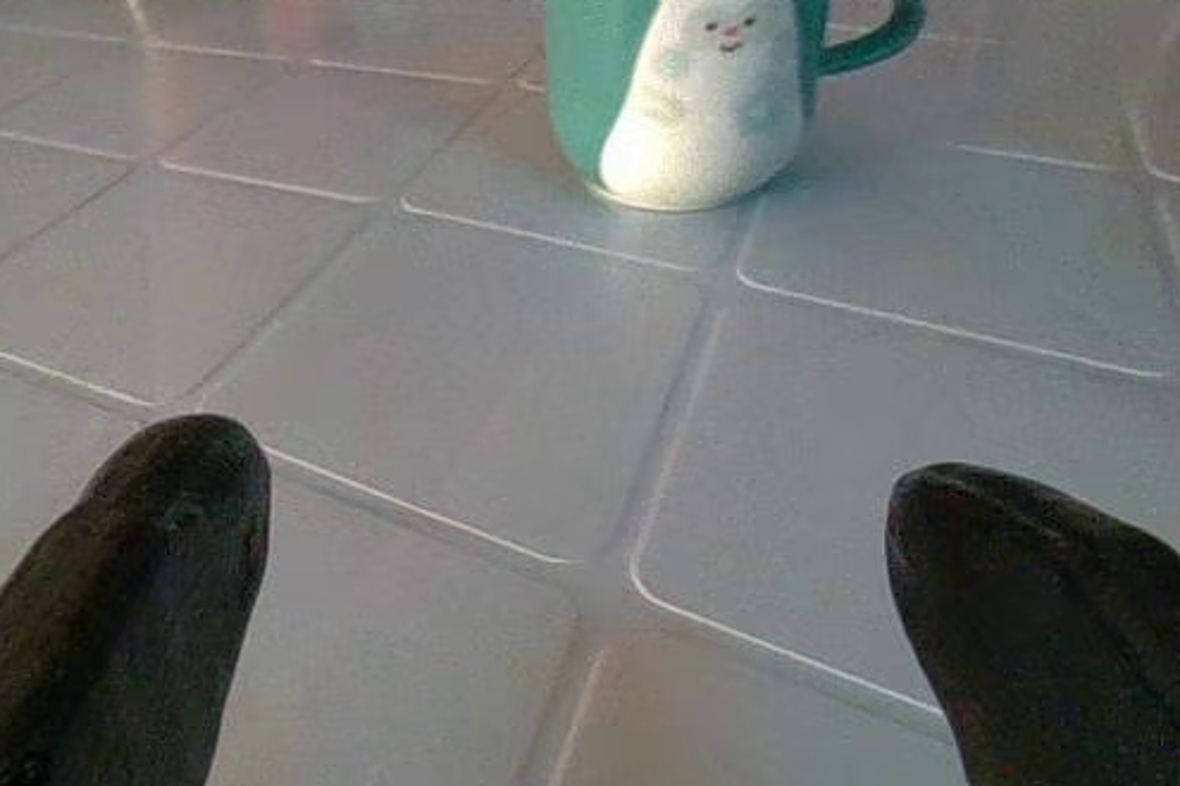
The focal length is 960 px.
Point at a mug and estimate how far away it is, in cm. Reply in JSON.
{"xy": [711, 17], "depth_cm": 22.5}
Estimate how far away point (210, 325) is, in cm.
24.6
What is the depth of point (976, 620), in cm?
8.5
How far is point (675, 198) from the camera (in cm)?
26.4
